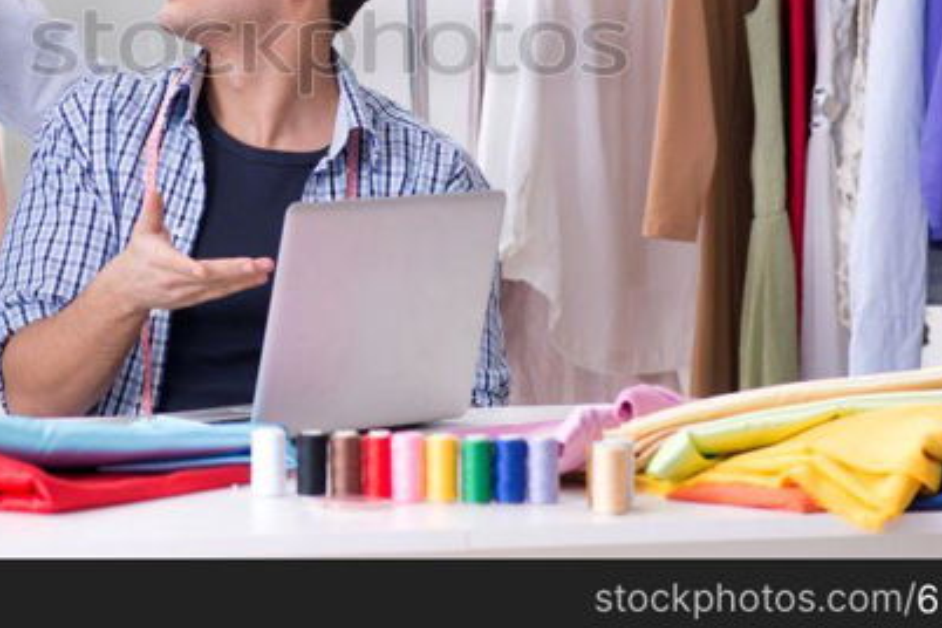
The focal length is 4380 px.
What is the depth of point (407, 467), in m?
3.721
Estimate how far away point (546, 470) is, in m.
3.719
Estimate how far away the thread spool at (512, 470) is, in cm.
371.7
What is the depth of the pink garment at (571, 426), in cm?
391.8
